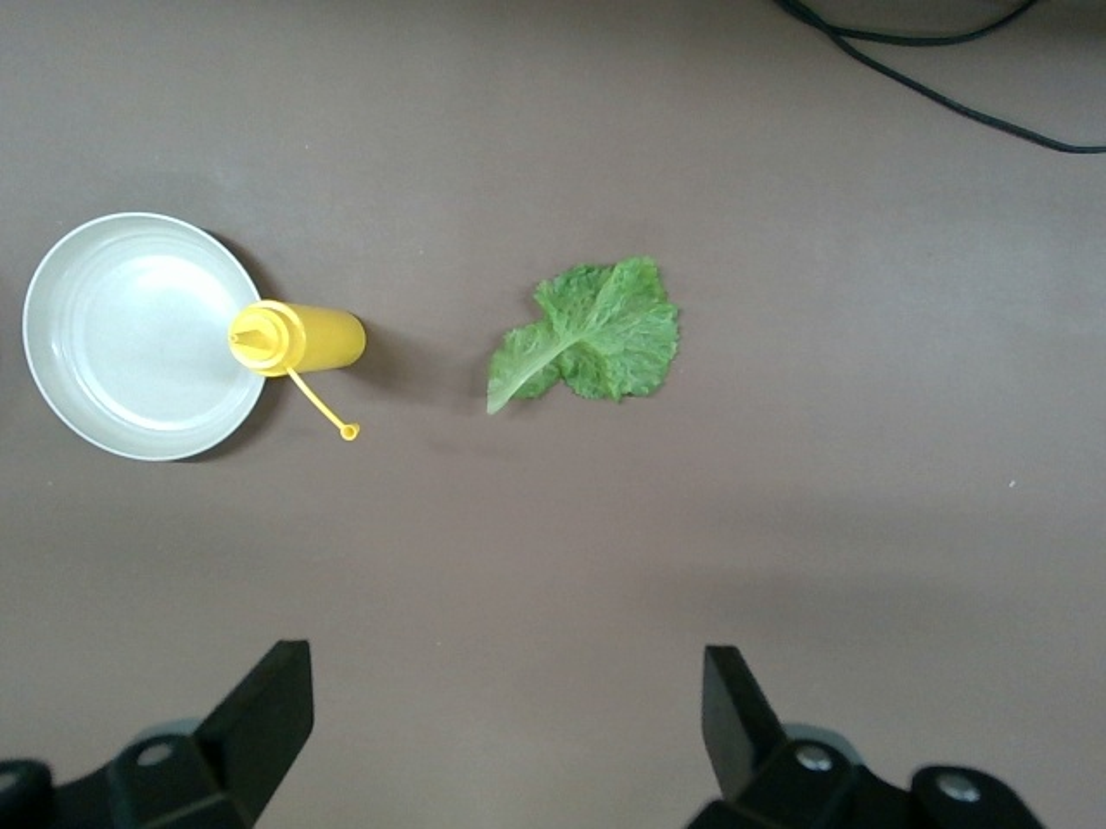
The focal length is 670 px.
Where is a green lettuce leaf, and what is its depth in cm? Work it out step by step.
Location: (605, 337)
Edges: (503, 342), (677, 323)
Apparent size = √((677 - 503)² + (342 - 323)²) = 175 px
Real size ≈ 14.1 cm
Depth = focal length × real size / apparent size = 670 × 14.1 / 175 = 54.0 cm
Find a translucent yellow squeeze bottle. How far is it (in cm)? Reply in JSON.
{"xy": [279, 337], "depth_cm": 40.3}
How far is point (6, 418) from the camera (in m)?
0.567
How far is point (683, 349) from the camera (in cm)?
55.4
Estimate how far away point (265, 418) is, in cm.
56.4
